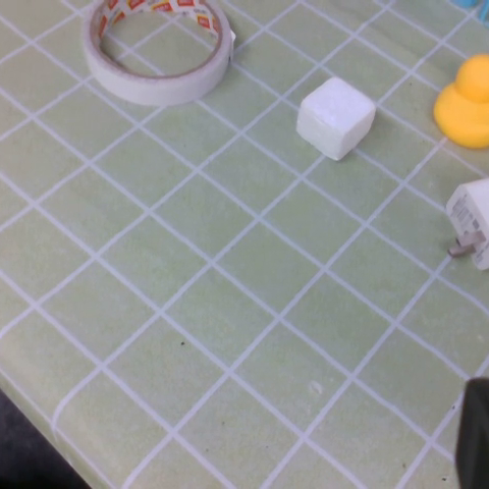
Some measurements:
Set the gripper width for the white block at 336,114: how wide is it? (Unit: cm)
4.4cm.
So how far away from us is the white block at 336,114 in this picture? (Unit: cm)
37.3cm.
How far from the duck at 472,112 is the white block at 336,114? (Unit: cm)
8.8cm.
